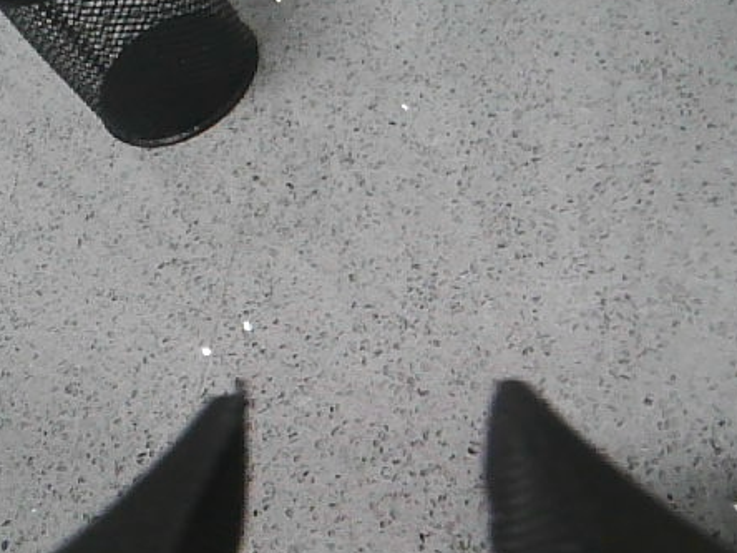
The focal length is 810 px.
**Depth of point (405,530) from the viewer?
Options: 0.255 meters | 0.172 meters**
0.255 meters

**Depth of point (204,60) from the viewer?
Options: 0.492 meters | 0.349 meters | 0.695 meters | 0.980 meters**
0.349 meters

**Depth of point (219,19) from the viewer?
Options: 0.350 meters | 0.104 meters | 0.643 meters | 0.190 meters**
0.350 meters

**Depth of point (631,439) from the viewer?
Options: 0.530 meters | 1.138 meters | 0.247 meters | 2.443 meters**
0.247 meters

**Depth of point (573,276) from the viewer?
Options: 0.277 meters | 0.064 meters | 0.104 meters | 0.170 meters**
0.277 meters

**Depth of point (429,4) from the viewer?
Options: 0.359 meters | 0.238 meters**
0.359 meters

